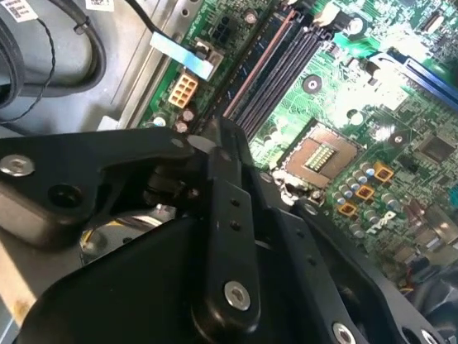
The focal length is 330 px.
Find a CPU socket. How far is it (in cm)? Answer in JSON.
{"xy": [319, 155], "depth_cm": 22.4}
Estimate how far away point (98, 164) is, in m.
0.082
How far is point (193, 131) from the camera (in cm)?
20.3
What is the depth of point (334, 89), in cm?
20.1
